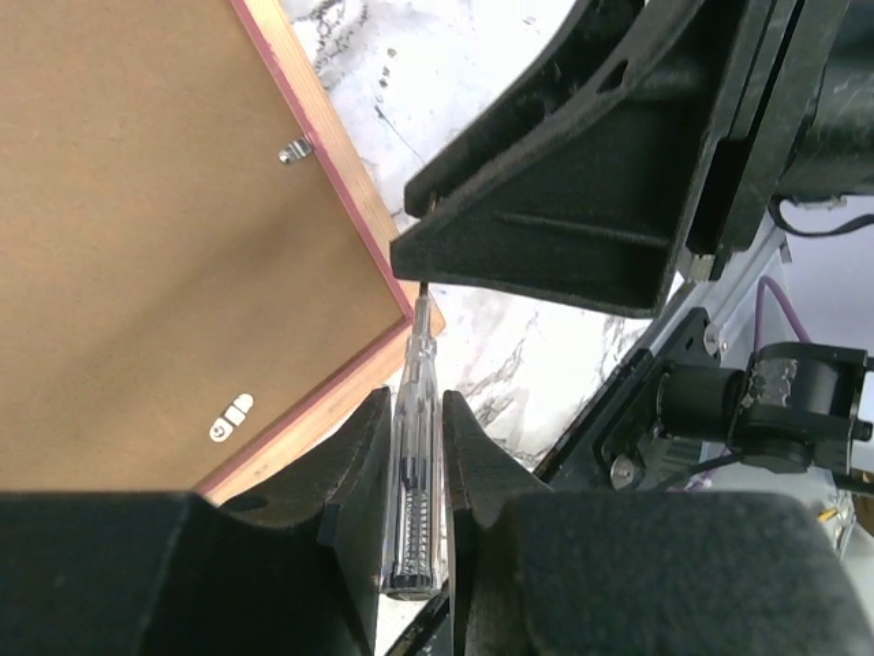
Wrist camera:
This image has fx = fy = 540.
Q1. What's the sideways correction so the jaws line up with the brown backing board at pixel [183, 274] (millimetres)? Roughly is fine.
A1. left: 99

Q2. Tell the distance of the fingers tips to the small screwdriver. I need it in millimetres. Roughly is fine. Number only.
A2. 39

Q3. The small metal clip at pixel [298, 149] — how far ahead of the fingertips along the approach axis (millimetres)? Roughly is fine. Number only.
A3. 143

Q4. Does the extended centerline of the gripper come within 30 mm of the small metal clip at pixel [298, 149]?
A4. Nope.

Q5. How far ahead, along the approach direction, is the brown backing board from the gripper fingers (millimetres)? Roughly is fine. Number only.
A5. 79

